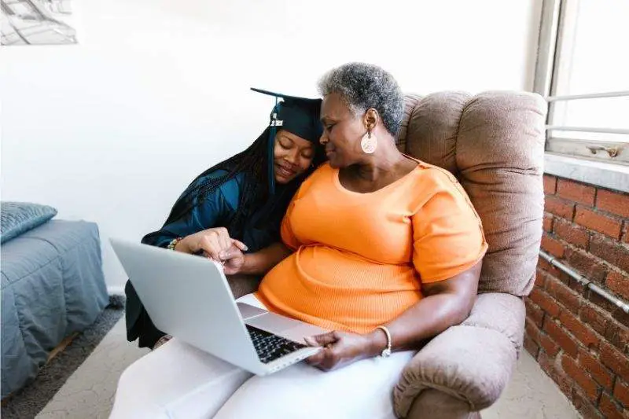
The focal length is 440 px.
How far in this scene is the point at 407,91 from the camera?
1.85 meters

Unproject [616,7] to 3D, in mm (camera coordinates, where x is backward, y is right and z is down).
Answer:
(-1591, 1081, -724)

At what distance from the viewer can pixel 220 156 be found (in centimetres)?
198

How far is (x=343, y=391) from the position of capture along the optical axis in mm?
895

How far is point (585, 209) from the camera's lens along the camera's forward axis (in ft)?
4.81

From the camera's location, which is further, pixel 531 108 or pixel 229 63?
pixel 229 63

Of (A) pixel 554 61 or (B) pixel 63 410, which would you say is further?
(A) pixel 554 61

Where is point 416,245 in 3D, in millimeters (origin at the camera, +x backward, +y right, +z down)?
(-1076, 247, 88)

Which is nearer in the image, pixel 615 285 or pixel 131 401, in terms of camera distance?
pixel 131 401

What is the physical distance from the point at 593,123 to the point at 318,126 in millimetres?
1176

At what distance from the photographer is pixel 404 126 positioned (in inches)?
55.1

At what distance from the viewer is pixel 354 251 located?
114 cm

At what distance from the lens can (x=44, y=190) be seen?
6.77ft

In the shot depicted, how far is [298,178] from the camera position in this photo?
1.42m

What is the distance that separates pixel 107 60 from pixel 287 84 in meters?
0.78

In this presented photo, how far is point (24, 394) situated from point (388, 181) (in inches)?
58.3

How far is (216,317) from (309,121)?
684 millimetres

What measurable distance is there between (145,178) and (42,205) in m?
0.45

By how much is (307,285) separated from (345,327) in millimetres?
148

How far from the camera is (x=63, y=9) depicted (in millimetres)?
1854

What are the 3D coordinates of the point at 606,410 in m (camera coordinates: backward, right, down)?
(-1.35, 0.89, 0.61)

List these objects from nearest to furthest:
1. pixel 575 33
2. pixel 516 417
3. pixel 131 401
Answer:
pixel 131 401 → pixel 516 417 → pixel 575 33

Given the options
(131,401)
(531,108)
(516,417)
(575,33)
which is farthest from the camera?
(575,33)
